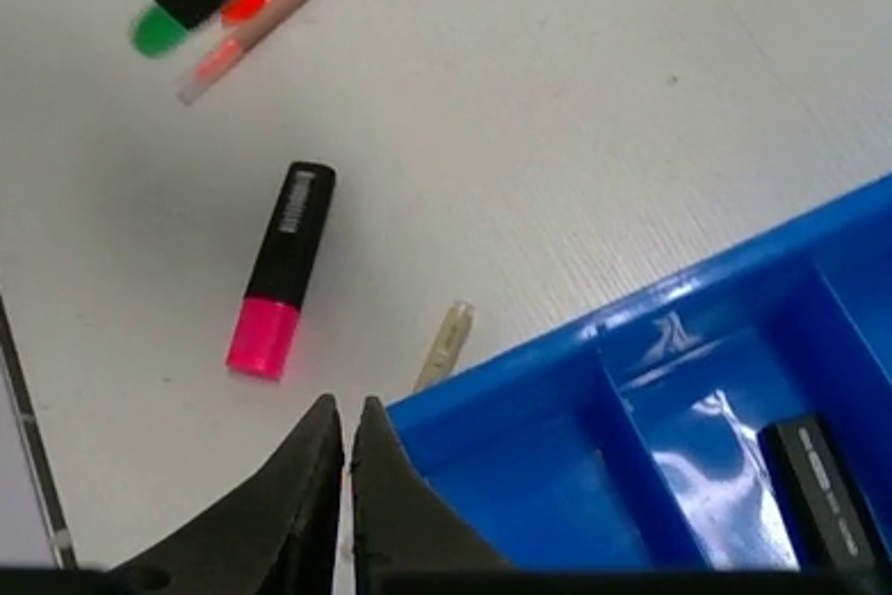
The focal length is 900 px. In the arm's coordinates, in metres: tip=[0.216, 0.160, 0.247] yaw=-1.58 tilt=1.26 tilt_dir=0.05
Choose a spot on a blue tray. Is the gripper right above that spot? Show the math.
Blue tray: pixel (596, 447)
Where the gripper would land: (481, 560)
Offset right in the picture ≈ 0.049 m
Offset up in the picture ≈ 0.043 m
Picture right, in the arm's axes = (cos(yaw), sin(yaw)) = (cos(-1.58), sin(-1.58)) = (-0.009, -1.000)
Picture up, in the arm's axes = (-sin(yaw), cos(yaw)) = (1.000, -0.009)
Move = offset right × picture right + offset up × picture up = 0.049 × (-0.009, -1.000) + 0.043 × (1.000, -0.009) = (0.043, -0.049) m
Goal = tip + move = (0.216, 0.160) + (0.043, -0.049) = (0.259, 0.111) m
Length of the move = √(0.043² + (-0.049)²) = 0.065 m
Lined up (within 0.02 m)? 0.065 ≥ 0.02, so no
